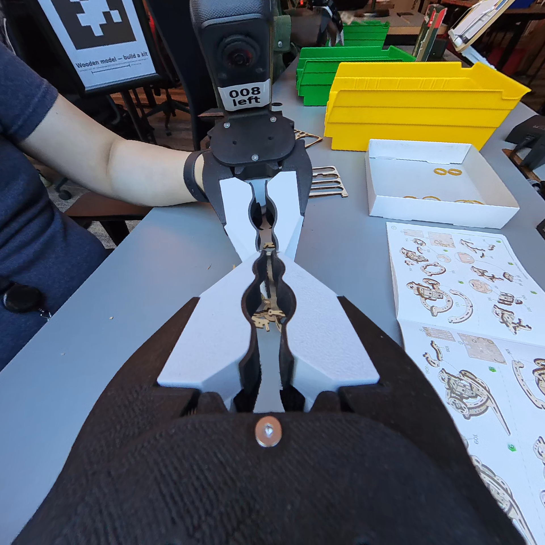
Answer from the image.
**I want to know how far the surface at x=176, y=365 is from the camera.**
6.8 centimeters

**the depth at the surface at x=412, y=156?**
42.1 centimeters

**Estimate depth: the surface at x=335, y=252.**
28.8 centimeters

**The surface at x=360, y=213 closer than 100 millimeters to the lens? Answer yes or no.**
no

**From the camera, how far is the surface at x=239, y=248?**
17.4 centimeters

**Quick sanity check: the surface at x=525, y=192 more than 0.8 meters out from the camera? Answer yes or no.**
no

